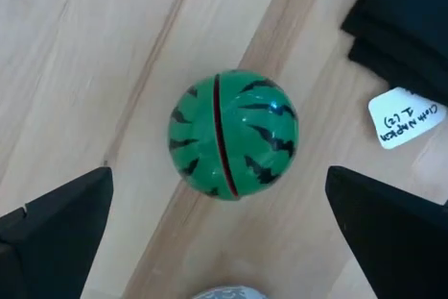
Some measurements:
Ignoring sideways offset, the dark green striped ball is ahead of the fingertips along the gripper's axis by two centimetres.
